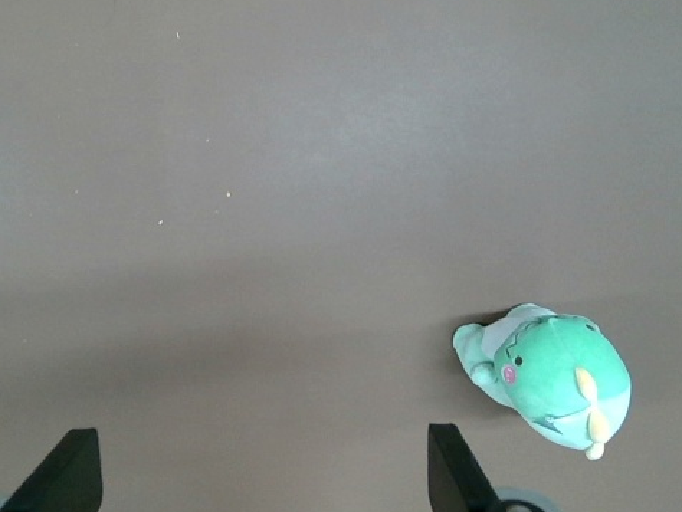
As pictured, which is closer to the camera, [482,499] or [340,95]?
[482,499]

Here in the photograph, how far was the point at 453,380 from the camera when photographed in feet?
2.113

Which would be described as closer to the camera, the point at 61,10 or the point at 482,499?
the point at 482,499

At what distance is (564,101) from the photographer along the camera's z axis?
2.005 ft

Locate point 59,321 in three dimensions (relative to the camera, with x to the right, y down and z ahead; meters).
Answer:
(-0.315, 0.074, 0.604)

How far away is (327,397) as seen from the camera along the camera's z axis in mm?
637

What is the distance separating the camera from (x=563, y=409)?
18.14 inches

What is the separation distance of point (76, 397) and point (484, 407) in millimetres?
463

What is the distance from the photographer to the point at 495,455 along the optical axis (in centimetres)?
66.1

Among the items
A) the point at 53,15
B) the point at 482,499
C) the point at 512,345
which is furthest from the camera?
the point at 53,15

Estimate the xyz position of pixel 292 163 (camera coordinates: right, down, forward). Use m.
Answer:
(-0.053, -0.101, 0.600)

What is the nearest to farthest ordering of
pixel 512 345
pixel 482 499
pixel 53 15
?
1. pixel 482 499
2. pixel 512 345
3. pixel 53 15

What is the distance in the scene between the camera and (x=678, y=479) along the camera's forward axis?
26.78 inches

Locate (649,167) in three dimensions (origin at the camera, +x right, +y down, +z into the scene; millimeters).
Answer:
(337, -97, 627)

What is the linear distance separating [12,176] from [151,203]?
0.156m

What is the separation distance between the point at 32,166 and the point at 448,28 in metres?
0.473

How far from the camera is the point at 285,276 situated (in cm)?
61.6

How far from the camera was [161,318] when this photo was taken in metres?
0.613

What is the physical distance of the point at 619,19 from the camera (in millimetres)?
603

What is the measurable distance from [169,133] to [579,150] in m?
0.446

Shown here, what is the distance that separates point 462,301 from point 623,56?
31.5 cm

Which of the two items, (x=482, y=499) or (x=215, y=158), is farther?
(x=215, y=158)

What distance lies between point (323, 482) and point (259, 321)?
20.3cm
